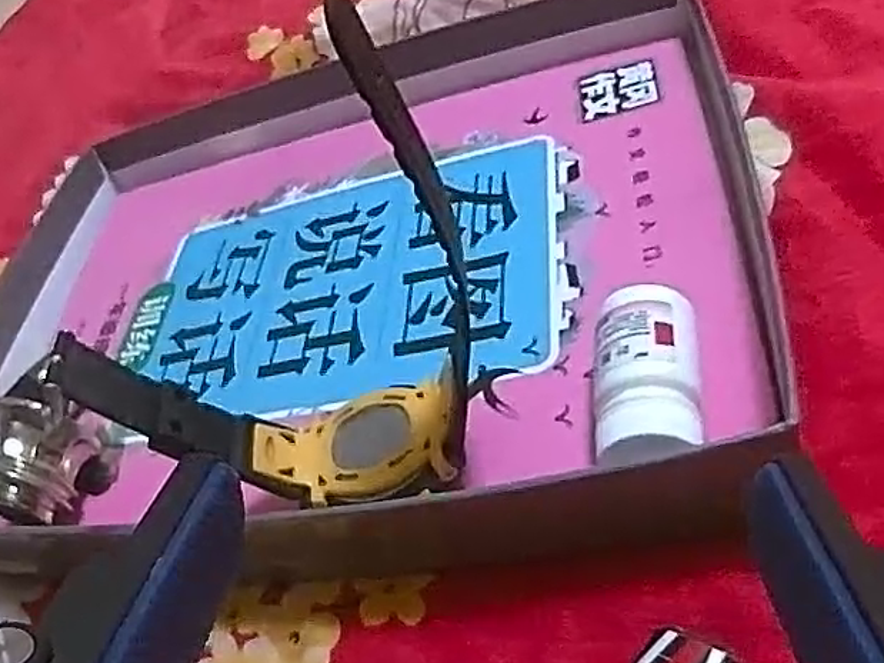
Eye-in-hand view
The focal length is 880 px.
Please say which way the small white bottle must be moved horizontally for it to be centred in this photo. left
Seen from the wrist camera, is moving the shallow grey box @ 521,522 toward the yellow-and-black watch a move to the right or to the left? left
Pretend the robot grabs the small white bottle and brings it to the metal cup. Does the gripper carry it left or right in the frame? left
With the gripper camera view in mind, would the small white bottle be narrower than 2.4 in? Return a boolean. true
Determine whether the metal cup is down or up from the small white bottle in the image. down
To be placed on the shallow grey box @ 521,522, does the small white bottle have to go down or up in the frame? down
